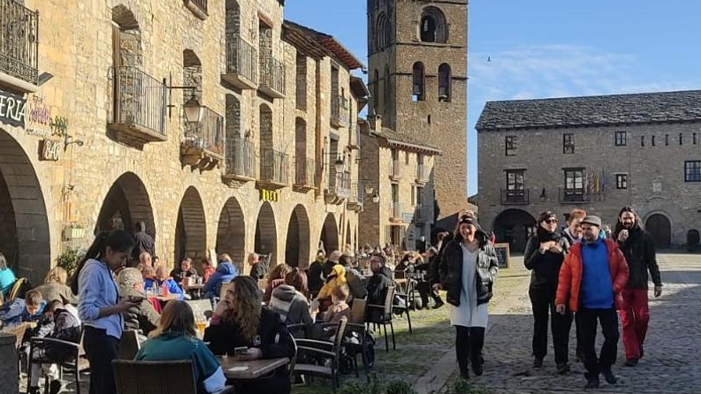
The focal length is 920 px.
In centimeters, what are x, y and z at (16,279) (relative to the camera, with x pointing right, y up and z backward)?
(-443, -109, -1205)

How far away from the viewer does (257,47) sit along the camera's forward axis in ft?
76.2

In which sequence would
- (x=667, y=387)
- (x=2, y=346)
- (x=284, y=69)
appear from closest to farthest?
(x=2, y=346) < (x=667, y=387) < (x=284, y=69)

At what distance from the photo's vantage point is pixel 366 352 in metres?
10.0

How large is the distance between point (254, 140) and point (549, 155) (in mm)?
40538

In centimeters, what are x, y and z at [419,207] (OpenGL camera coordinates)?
(391, -58, -5233)

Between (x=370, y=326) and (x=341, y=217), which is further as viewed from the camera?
(x=341, y=217)

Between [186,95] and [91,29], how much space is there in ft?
16.0

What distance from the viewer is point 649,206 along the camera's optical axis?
58.5 meters

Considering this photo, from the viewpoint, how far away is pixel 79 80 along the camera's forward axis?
13191mm

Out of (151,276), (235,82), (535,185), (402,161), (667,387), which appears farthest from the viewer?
(535,185)

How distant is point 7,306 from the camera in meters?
8.98

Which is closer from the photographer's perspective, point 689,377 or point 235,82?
point 689,377

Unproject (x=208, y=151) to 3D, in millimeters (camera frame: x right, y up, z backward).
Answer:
(-2870, 916, -18502)

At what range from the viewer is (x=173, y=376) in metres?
4.81

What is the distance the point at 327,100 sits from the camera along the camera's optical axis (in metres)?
30.8

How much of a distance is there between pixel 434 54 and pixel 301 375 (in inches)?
1976

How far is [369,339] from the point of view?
1035 cm

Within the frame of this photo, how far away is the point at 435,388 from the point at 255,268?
7.46 metres

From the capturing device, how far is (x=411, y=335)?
14.0 m

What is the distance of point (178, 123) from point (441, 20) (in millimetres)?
43353

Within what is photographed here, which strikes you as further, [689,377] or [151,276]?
[151,276]

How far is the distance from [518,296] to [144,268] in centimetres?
1387
